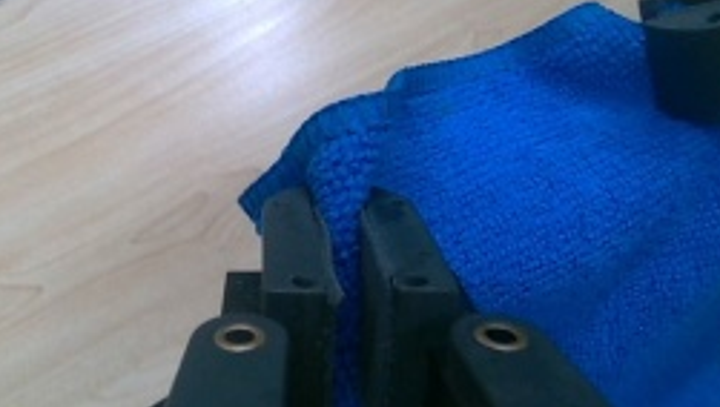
<question>Which one is closer up, point column 210, row 84 or point column 187, row 288?</question>
<answer>The nearer one is point column 187, row 288.</answer>
<question>From the camera, how far is point column 288, row 216?</question>
<answer>Its depth is about 96 mm.</answer>
<question>how far away is point column 259, row 156 from the camera in this shot</question>
<answer>Approximately 268 mm.</answer>
<question>Work out how far point column 98, row 299 is from the camera's viewpoint.</question>
<answer>218 mm from the camera.</answer>
<question>From the camera, how far is point column 583, row 333?</question>
<answer>About 116 mm from the camera.</answer>
<question>Determine whether point column 32, row 239 is located at a distance greater than 100 mm from the camera. (yes/no)</question>
<answer>yes</answer>
<question>Give me the direct distance from point column 98, row 299 to point column 259, row 156.</question>
<answer>Best guess: 91 mm.</answer>
<question>What's the distance between point column 583, row 333 and point column 187, row 288?</question>
<answer>About 151 mm.</answer>
